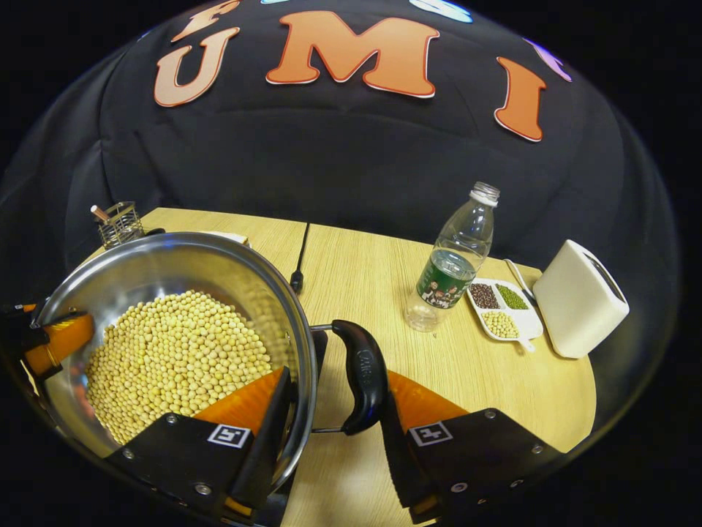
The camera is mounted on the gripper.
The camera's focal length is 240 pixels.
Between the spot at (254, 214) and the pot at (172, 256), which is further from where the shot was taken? the spot at (254, 214)
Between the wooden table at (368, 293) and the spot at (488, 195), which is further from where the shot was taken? the wooden table at (368, 293)
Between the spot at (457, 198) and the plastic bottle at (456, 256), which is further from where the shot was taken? the spot at (457, 198)
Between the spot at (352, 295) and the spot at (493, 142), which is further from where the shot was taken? the spot at (493, 142)
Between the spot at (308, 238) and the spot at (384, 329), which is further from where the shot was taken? the spot at (308, 238)
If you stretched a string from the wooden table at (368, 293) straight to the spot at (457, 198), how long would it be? about 37.0 cm
